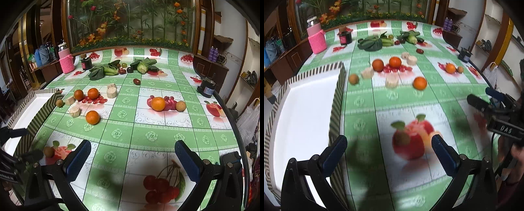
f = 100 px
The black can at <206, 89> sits 261 millimeters from the camera.
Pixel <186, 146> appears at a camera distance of 83 millimeters.
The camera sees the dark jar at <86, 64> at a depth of 432 millimeters.
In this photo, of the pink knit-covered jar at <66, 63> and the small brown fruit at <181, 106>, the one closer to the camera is the small brown fruit.
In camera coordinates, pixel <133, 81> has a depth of 318 millimeters.
